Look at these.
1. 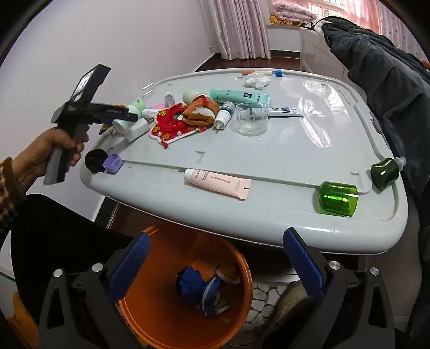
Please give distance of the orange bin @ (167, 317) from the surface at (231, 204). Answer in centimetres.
31 centimetres
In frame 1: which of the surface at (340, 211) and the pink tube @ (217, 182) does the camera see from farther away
the pink tube @ (217, 182)
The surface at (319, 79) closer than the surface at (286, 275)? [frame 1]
yes
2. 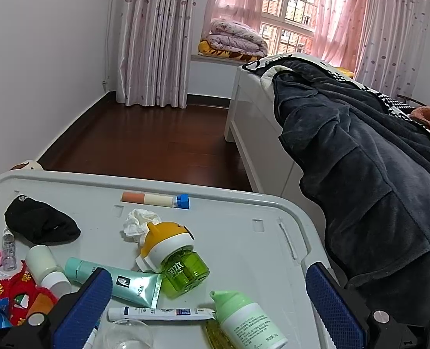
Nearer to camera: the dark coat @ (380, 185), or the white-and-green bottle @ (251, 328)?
the white-and-green bottle
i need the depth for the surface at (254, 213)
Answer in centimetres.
39 centimetres
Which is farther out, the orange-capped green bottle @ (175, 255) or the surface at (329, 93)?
the surface at (329, 93)
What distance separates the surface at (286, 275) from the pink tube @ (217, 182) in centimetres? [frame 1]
39 centimetres
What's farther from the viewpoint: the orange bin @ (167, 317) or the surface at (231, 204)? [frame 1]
the orange bin @ (167, 317)
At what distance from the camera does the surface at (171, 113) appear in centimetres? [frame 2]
182 centimetres
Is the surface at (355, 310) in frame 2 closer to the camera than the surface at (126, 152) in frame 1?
yes
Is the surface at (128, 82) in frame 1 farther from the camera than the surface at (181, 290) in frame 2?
yes
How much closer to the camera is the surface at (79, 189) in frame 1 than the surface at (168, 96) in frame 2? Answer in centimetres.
132 centimetres
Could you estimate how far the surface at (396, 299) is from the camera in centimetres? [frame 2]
19 centimetres
